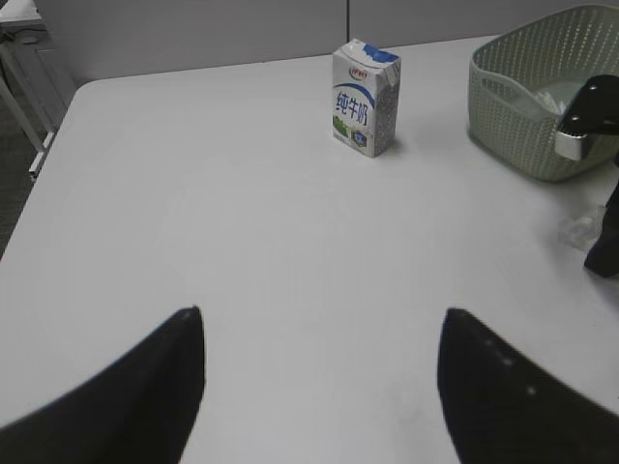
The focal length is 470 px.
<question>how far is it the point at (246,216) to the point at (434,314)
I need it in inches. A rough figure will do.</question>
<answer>8 inches</answer>
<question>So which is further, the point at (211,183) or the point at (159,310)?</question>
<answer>the point at (211,183)</answer>
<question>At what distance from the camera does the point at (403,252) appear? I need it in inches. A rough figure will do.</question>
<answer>16 inches</answer>
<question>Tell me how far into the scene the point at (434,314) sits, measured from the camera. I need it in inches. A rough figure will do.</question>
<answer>15 inches</answer>
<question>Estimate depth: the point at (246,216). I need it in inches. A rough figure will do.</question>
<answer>18 inches</answer>
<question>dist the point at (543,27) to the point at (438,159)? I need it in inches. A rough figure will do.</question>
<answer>8 inches</answer>
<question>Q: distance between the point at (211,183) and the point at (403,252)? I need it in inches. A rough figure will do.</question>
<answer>8 inches</answer>
